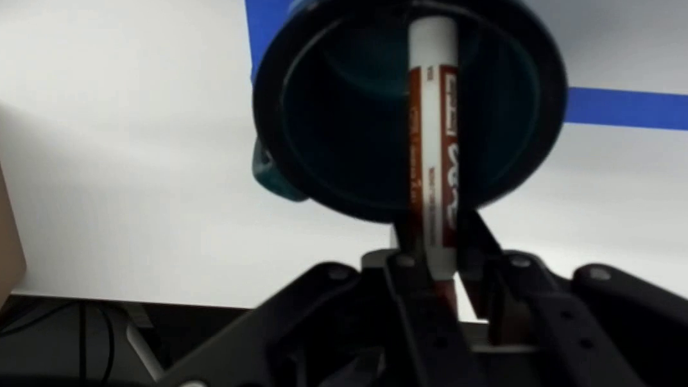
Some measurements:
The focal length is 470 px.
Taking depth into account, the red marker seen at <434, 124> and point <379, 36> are 83 mm apart.
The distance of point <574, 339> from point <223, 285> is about 364 mm.
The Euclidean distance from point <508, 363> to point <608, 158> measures 240 mm.
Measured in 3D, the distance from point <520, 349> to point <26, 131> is 313 mm.
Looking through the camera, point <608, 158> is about 286 mm away.
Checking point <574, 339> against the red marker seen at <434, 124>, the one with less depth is point <574, 339>.
